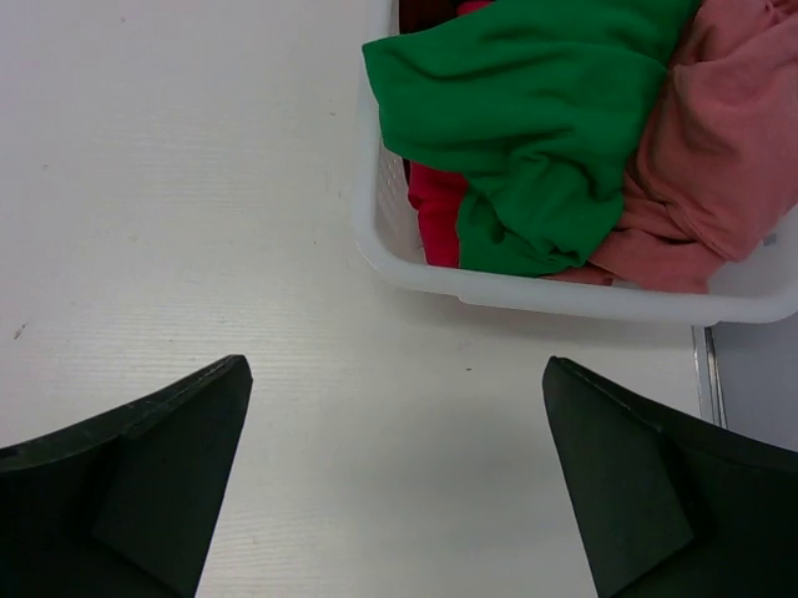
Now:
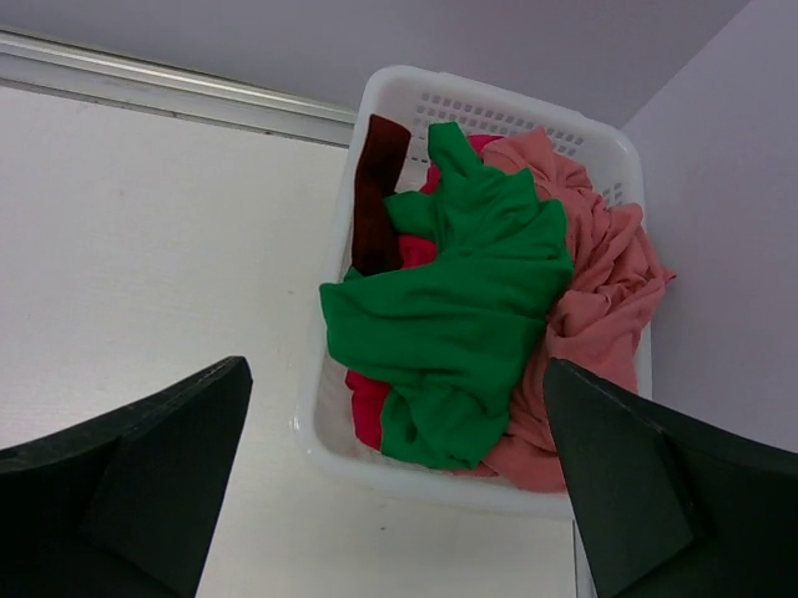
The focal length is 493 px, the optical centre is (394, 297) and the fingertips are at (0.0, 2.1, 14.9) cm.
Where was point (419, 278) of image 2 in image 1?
[495, 16]
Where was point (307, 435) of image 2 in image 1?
[369, 241]
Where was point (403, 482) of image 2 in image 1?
[494, 290]
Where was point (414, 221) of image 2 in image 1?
out of view
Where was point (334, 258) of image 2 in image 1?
[379, 22]
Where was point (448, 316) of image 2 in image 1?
[539, 61]
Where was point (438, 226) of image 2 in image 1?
out of view
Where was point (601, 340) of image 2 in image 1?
[762, 65]
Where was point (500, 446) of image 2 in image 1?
[612, 242]
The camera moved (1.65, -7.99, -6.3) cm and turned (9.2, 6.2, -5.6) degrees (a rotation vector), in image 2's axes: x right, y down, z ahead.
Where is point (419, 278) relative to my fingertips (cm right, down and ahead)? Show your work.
Same point in image 1: (495, 16)
Lens distortion: small
Without the rotation = (495, 16) rotated by (-9.2, -6.2, 5.6) degrees = (456, 124)
Disparity in y = 124 - 278 = -154 px
Pixels from centre = 124 - 297 = -173 px
Depth = (focal length * move down - pixels from centre * move ahead) / disparity = (493 * (-7.99) - (-173) * (-6.3)) / (-154) = (-3939.07 - 1089.9) / (-154) = -5028.97 / (-154) = 32.7 cm
Right of the camera = (x - centre x) * depth / focal length = (419 - 394) * 32.7 / 493 = 1.7 cm
Down from the camera = (y - centre y) * depth / focal length = (278 - 297) * 32.7 / 493 = -1.3 cm
From the fingertips = (right, down, depth) - fingertips = (1.7, -1.3, 32.7) - (0.0, 2.1, 14.9) = (1.7, -3.4, 17.8) cm
Between the fingers? no
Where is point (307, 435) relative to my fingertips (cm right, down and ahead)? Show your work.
Same point in image 1: (369, 241)
Lens distortion: small
Without the rotation = (369, 241) rotated by (-9.2, -6.2, 5.6) degrees = (317, 315)
Disparity in y = 315 - 435 = -120 px
Pixels from centre = 315 - 297 = 18 px
Depth = (focal length * move down - pixels from centre * move ahead) / disparity = (493 * (-7.99) - 18 * (-6.3)) / (-120) = (-3939.07 - (-113.4)) / (-120) = -3825.67 / (-120) = 31.9 cm
Right of the camera = (x - centre x) * depth / focal length = (307 - 394) * 31.9 / 493 = -5.6 cm
Down from the camera = (y - centre y) * depth / focal length = (435 - 297) * 31.9 / 493 = 8.9 cm
From the fingertips = (right, down, depth) - fingertips = (-5.6, 8.9, 31.9) - (0.0, 2.1, 14.9) = (-5.6, 6.8, 17.0) cm
Between the fingers? no
